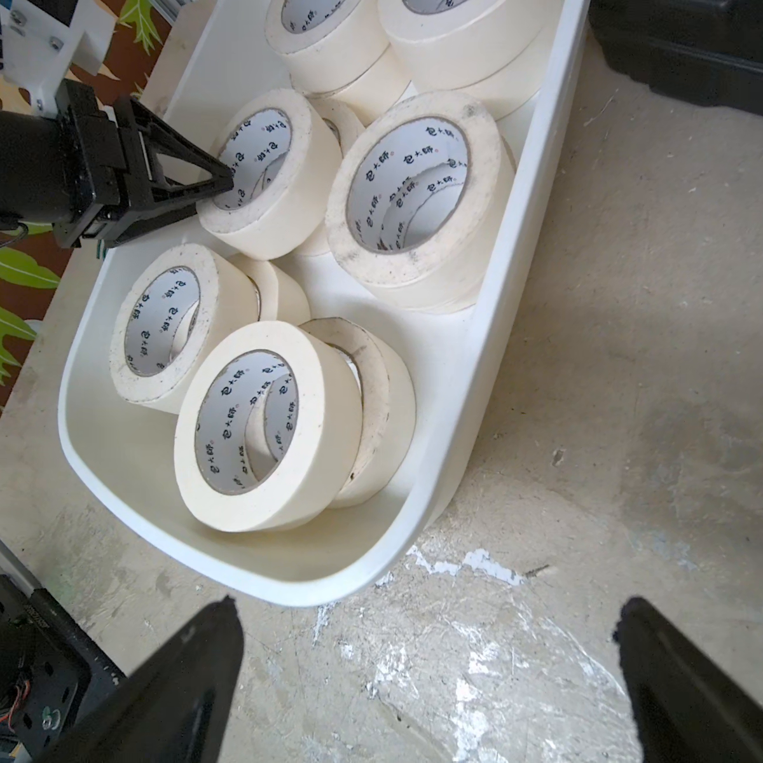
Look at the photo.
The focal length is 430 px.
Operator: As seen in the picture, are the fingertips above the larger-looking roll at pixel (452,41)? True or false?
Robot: False.
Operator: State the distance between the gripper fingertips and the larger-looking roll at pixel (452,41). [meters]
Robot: Roughly 0.300 metres.
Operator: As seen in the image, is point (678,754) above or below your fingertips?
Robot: Below.
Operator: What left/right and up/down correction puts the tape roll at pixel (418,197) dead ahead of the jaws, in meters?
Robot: Left by 0.005 metres, up by 0.059 metres.
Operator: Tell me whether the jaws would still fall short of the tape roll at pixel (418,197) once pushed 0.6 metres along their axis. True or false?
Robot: False.
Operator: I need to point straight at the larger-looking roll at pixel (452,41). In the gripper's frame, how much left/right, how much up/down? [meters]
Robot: Right by 0.016 metres, up by 0.145 metres.
